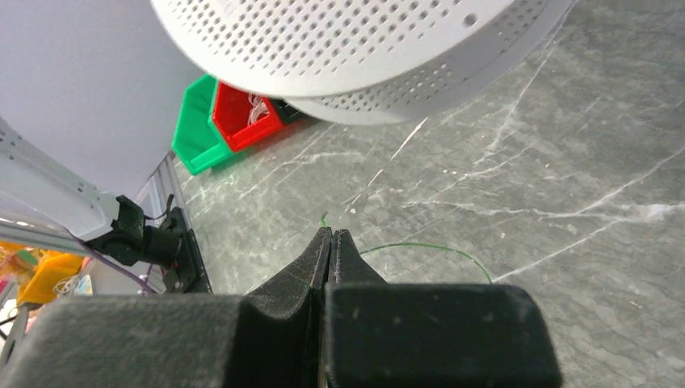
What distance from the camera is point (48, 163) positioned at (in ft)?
1.437

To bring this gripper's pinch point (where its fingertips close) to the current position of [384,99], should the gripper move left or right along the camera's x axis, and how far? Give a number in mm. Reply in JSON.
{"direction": "right", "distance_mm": 23}

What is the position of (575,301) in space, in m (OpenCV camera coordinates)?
(0.176, 0.084, 0.269)

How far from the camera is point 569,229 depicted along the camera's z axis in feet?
0.949

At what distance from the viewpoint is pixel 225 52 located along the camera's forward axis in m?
0.133

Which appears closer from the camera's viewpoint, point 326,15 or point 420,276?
point 326,15

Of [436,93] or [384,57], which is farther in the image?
[436,93]

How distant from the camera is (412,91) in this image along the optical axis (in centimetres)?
17.1

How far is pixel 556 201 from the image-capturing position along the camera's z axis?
303mm

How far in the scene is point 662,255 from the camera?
24.9 centimetres

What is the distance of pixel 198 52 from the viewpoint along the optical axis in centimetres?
13.7

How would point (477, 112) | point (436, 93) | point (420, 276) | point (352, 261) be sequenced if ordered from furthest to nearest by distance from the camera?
point (477, 112) → point (420, 276) → point (436, 93) → point (352, 261)

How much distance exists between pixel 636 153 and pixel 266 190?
17.98 inches

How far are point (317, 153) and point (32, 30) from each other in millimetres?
548

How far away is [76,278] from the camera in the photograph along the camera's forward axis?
876 mm

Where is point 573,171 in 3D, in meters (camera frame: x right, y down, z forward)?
(0.196, -0.018, 0.304)

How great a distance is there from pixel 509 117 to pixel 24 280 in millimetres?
1142

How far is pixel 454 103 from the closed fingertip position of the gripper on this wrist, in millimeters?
87

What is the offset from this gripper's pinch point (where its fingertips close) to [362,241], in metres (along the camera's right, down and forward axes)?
(0.021, 0.038, 0.260)

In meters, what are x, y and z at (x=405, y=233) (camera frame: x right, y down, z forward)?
(0.061, 0.044, 0.380)

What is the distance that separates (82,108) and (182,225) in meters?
0.318

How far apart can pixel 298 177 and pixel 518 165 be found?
0.300 meters

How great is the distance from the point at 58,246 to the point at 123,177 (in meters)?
0.204

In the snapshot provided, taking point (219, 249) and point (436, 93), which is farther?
point (219, 249)

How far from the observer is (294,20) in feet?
0.413

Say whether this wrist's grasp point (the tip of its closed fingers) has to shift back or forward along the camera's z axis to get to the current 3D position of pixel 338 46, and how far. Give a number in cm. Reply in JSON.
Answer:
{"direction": "back", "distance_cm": 3.1}

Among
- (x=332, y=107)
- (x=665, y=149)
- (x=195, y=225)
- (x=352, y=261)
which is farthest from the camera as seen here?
(x=195, y=225)
